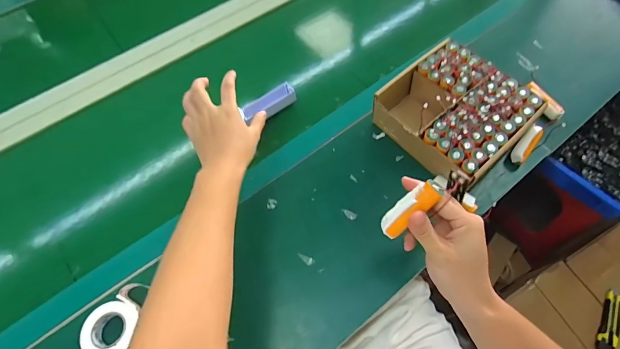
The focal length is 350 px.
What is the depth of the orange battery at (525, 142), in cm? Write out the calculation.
Edge pixels: (541, 126), (512, 163)
Physical size ≈ 7.3 cm
Size in the image = √((541 - 512)² + (163 - 126)²) = 47 px
Depth = focal length · physical size / size in the image = 350 · 7.3 / 47 = 54.4 cm
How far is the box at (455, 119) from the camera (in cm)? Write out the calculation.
Edge pixels: (422, 166), (531, 82)
Physical size ≈ 22.0 cm
Size in the image = √((531 - 422)² + (166 - 82)²) = 138 px
Depth = focal length · physical size / size in the image = 350 · 22.0 / 138 = 55.8 cm
